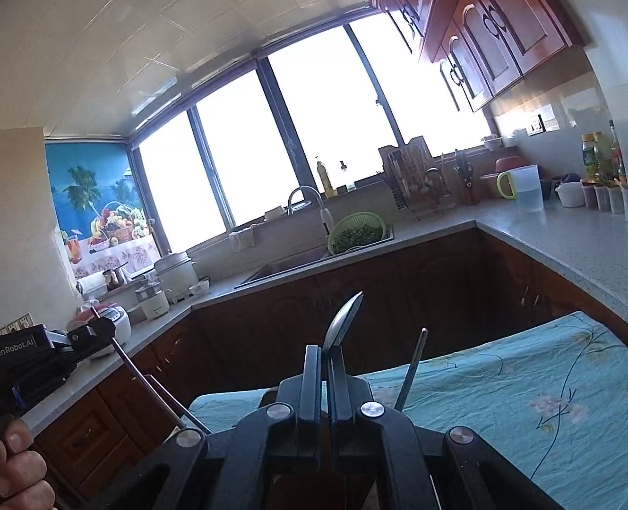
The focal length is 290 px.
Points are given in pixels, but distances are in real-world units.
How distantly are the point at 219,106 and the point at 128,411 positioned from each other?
192.5 centimetres

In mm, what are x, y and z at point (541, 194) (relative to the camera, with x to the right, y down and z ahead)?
(829, -241, 809)

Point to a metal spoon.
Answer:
[345, 327]

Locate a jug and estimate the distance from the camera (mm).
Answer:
(526, 185), 830 mm

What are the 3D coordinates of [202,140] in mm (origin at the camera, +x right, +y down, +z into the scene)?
(-802, -835, 1881)

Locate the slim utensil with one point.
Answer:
[139, 374]

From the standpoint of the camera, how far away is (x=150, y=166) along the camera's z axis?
2.013m

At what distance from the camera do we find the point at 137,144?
1938mm

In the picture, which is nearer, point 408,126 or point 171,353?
point 171,353

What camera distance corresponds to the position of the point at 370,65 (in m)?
1.562

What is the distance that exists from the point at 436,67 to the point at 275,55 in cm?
104.7

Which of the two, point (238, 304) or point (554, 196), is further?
point (238, 304)

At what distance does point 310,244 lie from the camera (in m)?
1.787

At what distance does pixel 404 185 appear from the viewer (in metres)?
1.448

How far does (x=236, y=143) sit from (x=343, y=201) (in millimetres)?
874

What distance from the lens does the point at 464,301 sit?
1.114 m

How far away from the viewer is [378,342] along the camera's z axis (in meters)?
1.252

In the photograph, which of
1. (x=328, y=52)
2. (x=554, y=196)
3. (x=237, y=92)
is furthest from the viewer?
(x=237, y=92)

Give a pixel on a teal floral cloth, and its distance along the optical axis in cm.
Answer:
[526,394], 24.7 cm

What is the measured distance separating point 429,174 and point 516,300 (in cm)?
87.3

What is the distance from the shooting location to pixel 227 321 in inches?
55.07
